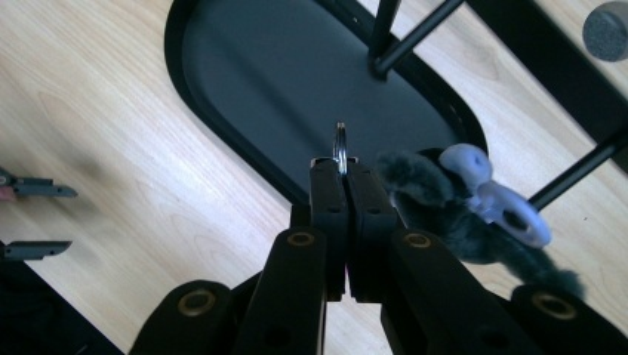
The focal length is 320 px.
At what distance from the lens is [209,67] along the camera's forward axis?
290 mm

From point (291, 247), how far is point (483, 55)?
0.916ft

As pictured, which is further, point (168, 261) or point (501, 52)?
point (168, 261)

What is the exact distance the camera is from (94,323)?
0.32m

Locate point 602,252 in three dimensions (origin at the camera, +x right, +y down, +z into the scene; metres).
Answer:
(0.249, 0.065, 0.276)

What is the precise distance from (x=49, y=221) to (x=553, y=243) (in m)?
0.47

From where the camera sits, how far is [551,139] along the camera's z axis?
27.3cm

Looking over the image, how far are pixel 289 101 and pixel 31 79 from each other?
25.0 centimetres

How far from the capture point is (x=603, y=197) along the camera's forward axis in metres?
0.27

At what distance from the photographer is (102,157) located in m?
0.30

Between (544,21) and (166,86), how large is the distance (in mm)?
289

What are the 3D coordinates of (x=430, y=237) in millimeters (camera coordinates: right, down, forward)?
(27, 14, 75)

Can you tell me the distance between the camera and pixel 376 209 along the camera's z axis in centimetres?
8.1

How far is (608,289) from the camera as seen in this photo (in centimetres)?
27.7

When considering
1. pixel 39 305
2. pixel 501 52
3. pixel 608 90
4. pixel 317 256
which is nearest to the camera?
pixel 317 256

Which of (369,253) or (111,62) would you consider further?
(111,62)

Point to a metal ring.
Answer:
(339,148)

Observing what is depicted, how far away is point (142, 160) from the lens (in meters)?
0.30
